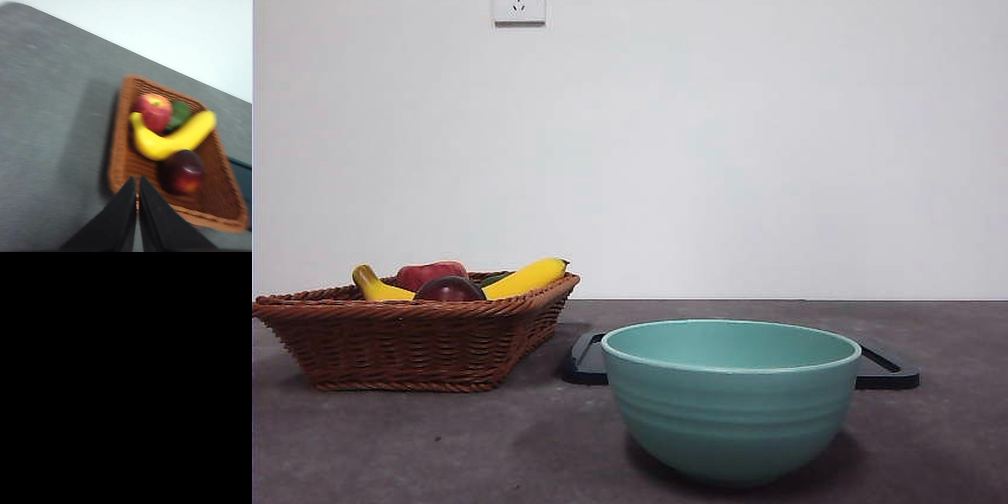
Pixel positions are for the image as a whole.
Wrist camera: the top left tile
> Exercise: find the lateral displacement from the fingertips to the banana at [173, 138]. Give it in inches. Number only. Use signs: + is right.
2
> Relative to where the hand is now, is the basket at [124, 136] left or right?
left
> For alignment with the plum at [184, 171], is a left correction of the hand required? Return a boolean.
False
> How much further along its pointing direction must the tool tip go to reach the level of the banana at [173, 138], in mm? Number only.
255
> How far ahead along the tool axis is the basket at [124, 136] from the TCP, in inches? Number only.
8
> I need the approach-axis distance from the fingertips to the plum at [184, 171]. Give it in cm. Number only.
18
